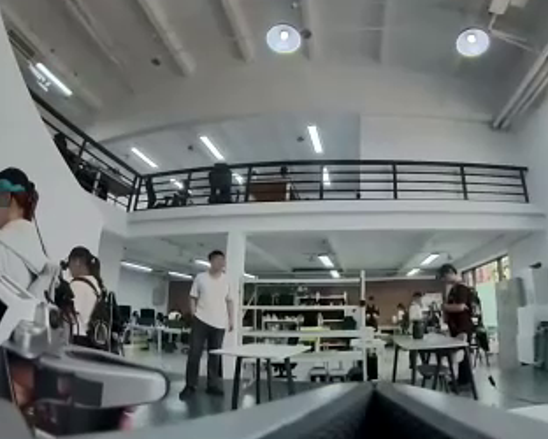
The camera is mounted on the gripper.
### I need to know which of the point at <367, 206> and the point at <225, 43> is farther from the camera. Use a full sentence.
Between the point at <367, 206> and the point at <225, 43>, the more distant from the lens is the point at <225, 43>.

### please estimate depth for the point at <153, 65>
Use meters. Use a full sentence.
From the viewpoint of this photo, the point at <153, 65> is 6.23 m away.

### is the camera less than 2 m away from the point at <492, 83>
No

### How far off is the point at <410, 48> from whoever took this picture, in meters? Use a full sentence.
The point at <410, 48> sits 4.47 m from the camera.

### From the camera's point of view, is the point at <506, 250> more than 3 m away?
Yes

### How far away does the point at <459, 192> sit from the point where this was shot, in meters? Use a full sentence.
From where the picture was taken, the point at <459, 192> is about 3.90 m away.

